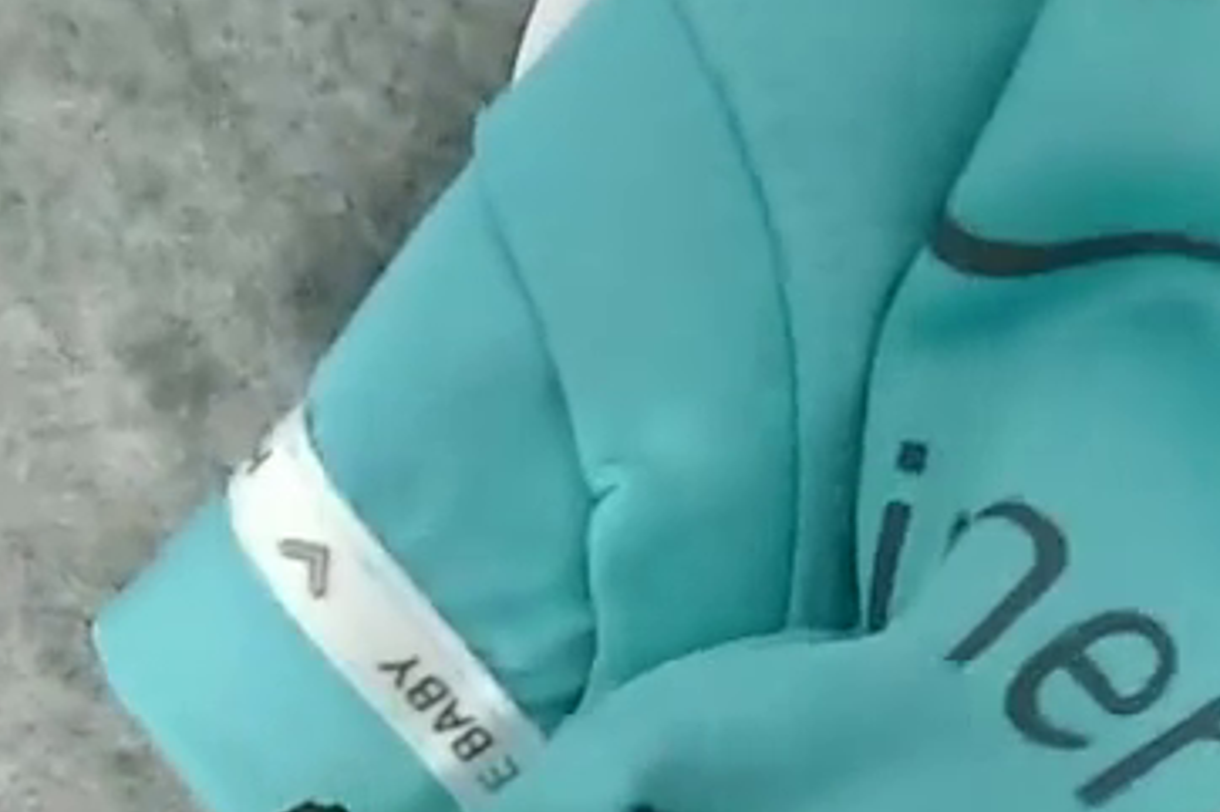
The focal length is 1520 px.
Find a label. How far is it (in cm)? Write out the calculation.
Position in the image: (382, 638)
Edges: (255, 459), (498, 790)
Apparent size = sqrt((498 - 255)^2 + (790 - 459)^2) = 411 px
Physical size ≈ 3.6 cm
Distance from the camera = focal length * physical size / apparent size = 1520 * 3.6 / 411 = 13.3 cm
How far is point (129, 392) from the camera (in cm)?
16.9
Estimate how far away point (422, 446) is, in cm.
12.6
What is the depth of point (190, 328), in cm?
16.5
